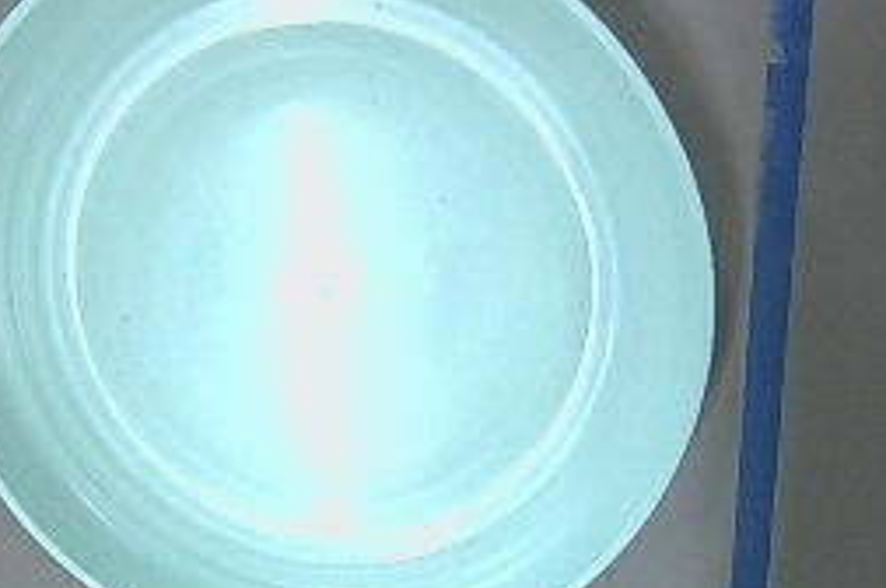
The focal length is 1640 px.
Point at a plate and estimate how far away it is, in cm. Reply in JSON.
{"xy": [320, 246], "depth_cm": 41.4}
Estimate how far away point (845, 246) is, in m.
0.404
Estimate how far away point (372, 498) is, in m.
0.435
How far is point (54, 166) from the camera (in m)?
0.408
